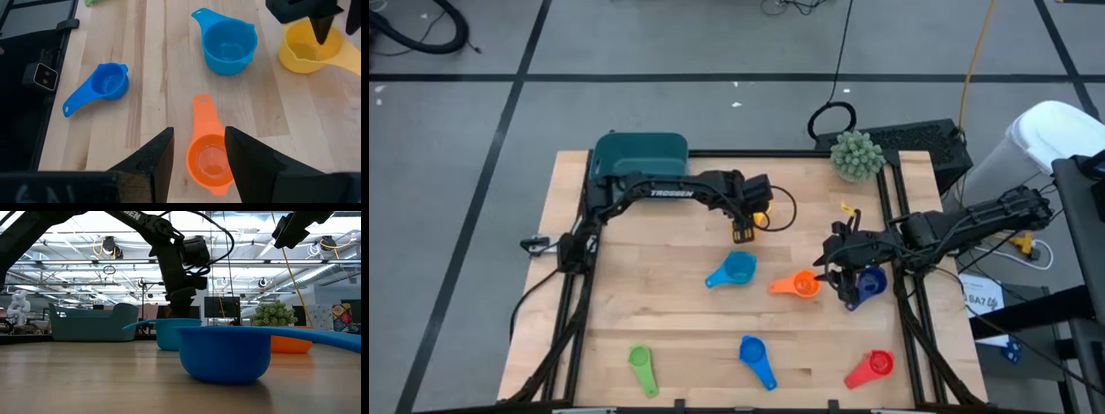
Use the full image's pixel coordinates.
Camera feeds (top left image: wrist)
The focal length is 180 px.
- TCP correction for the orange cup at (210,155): 3.2 centimetres right / 11.1 centimetres down
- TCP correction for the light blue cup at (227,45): 7.4 centimetres right / 3.7 centimetres up
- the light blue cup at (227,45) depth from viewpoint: 32.9 centimetres
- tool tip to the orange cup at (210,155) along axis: 12.9 centimetres
